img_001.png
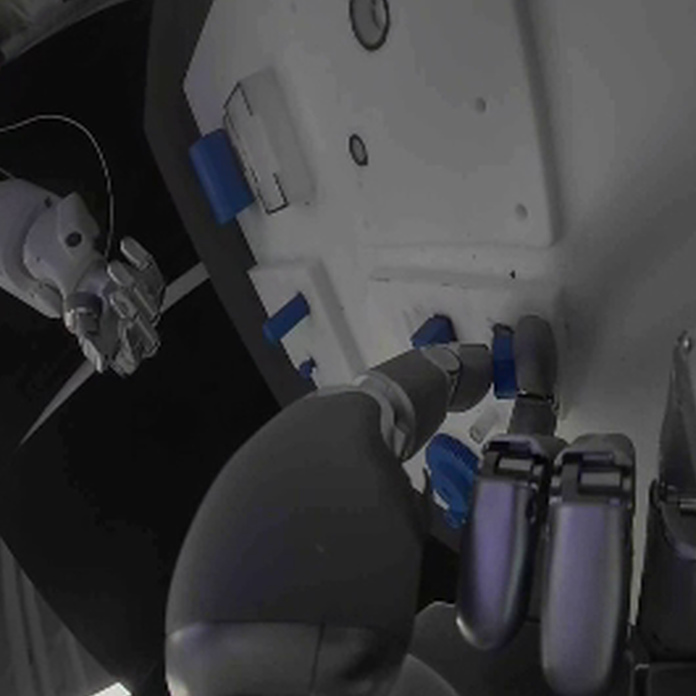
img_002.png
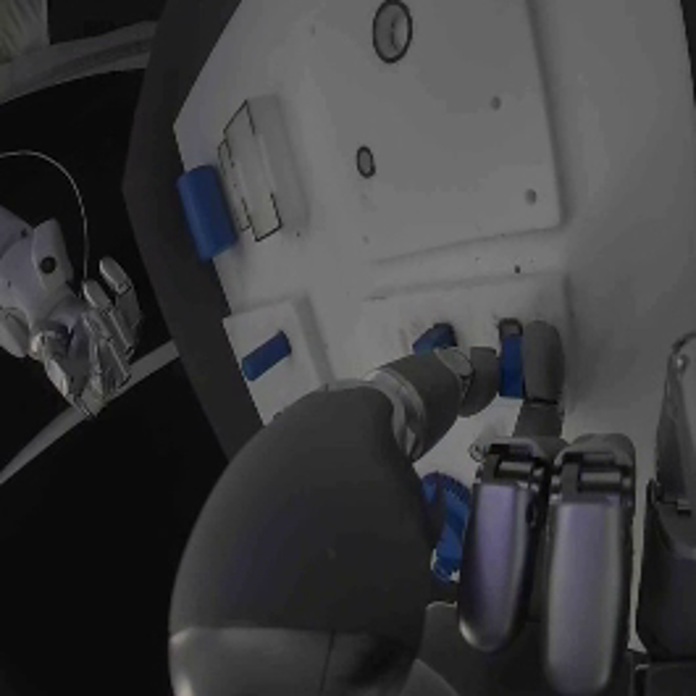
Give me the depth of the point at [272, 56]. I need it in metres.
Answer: 0.205 m
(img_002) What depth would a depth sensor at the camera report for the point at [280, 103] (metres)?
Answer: 0.214 m
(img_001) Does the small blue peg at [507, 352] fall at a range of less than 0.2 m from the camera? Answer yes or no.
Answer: yes
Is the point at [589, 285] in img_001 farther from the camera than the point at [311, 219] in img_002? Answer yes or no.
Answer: no
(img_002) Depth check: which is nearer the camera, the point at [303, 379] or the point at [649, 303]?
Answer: the point at [649, 303]
